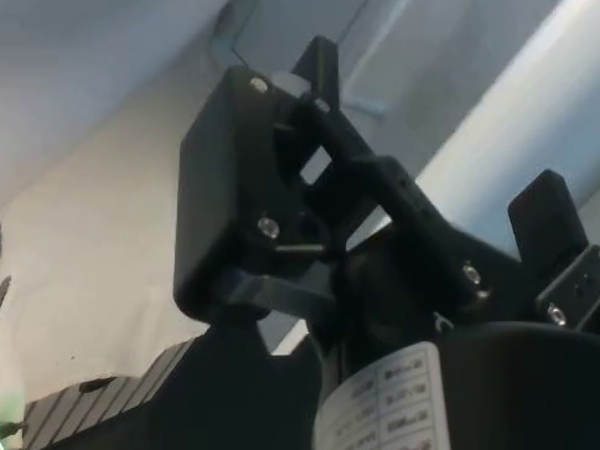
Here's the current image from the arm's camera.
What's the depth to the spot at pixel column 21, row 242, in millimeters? 629 millimeters
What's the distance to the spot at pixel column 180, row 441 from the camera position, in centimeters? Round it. 118 centimeters
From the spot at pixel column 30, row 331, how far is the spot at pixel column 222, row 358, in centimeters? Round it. 47 centimeters
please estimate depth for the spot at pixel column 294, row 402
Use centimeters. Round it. 119 centimeters
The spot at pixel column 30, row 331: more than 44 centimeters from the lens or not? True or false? true
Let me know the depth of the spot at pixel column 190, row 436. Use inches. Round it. 47 inches
